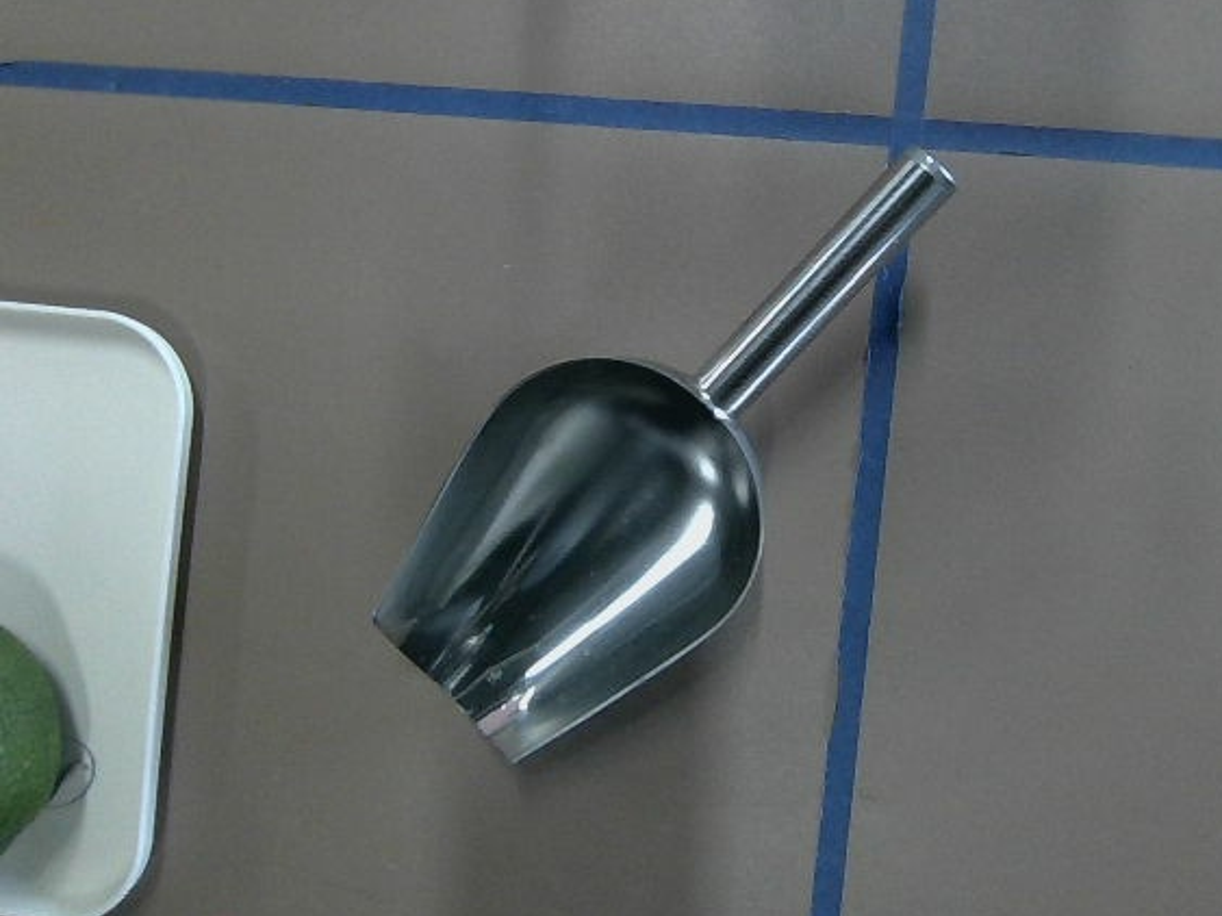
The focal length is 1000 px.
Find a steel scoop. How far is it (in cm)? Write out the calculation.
Pixel: (591, 543)
Endpoints: (439, 683), (947, 175)
Apparent size = √((947 - 439)² + (683 - 175)²) = 718 px
Physical size ≈ 23.3 cm
Distance = focal length · physical size / apparent size = 1000 · 23.3 / 718 = 32.5 cm
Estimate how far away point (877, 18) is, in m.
0.337
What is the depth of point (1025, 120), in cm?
33.2
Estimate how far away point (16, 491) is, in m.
0.371
